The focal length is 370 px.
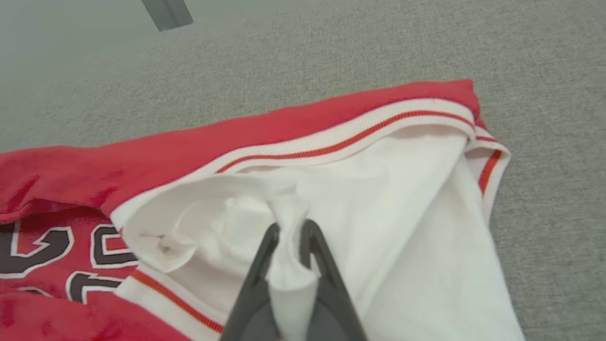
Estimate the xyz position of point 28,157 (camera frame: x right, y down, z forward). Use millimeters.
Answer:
(-137, -7, 174)

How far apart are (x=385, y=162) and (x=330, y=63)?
0.423 ft

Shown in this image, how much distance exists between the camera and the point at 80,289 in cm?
14.9

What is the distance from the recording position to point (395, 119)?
142mm

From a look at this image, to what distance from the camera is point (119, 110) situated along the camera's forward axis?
10.57 inches

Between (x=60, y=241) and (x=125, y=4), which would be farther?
(x=125, y=4)

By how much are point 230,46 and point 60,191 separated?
0.18 meters

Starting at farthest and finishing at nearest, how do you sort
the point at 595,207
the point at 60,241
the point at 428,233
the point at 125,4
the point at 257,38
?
the point at 125,4, the point at 257,38, the point at 60,241, the point at 595,207, the point at 428,233

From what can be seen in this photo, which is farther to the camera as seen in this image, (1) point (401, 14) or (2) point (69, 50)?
(2) point (69, 50)

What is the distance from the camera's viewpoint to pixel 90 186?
6.44 inches

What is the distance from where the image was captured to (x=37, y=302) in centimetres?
15.0

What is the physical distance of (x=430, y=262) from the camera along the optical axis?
122 mm

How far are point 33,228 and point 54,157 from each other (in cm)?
4.2

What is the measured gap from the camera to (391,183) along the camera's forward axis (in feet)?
0.42

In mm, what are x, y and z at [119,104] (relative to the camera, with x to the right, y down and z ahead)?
(-139, -50, 275)

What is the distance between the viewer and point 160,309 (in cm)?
12.8

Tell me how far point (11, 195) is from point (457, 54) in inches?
9.93

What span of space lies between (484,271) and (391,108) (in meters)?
0.07

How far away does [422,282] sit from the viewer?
0.12 meters

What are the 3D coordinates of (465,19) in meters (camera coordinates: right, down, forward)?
(0.102, -0.095, 0.247)

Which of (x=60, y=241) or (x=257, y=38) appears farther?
(x=257, y=38)

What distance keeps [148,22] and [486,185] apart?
0.69m

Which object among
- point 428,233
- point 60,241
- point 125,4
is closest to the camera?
point 428,233
